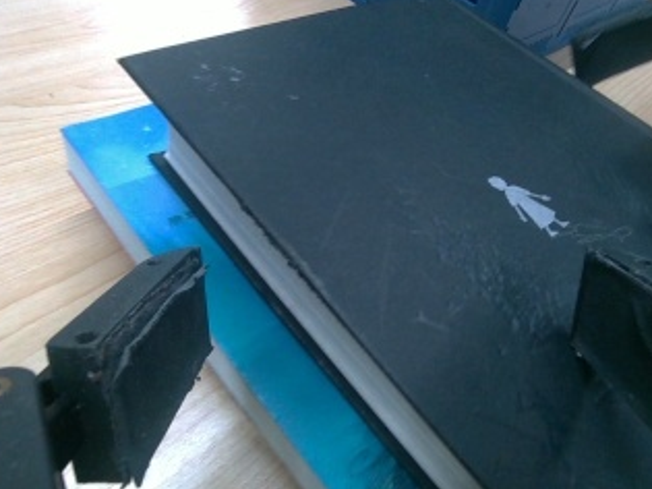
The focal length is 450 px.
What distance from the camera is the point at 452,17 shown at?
0.181m

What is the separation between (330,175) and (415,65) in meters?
0.073

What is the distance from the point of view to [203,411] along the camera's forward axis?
14.9cm

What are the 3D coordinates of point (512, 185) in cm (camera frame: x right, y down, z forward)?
(5.0, -1.6, 11.9)

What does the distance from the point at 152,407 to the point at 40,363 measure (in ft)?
0.334

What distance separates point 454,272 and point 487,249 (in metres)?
0.011

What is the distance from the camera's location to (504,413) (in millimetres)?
81

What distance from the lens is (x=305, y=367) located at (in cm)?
12.6

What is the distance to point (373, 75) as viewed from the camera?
14.8 cm

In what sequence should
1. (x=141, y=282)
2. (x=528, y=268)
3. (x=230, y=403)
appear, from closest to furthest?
1. (x=141, y=282)
2. (x=528, y=268)
3. (x=230, y=403)

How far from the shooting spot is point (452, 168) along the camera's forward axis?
0.120 metres

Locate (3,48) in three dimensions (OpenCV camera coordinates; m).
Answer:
(-0.170, -0.103, 0.241)

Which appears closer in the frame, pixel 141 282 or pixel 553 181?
pixel 141 282

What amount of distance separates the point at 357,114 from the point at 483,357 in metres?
0.077

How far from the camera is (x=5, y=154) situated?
0.655ft

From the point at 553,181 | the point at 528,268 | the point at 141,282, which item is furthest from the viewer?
the point at 553,181

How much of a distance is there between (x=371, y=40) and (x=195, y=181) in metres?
0.082

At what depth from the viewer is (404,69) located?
0.154m

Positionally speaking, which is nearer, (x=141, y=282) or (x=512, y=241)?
(x=141, y=282)

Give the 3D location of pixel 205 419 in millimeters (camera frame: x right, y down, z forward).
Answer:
(-39, 57, 148)

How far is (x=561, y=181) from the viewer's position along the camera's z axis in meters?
0.124

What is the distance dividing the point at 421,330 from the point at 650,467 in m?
0.047
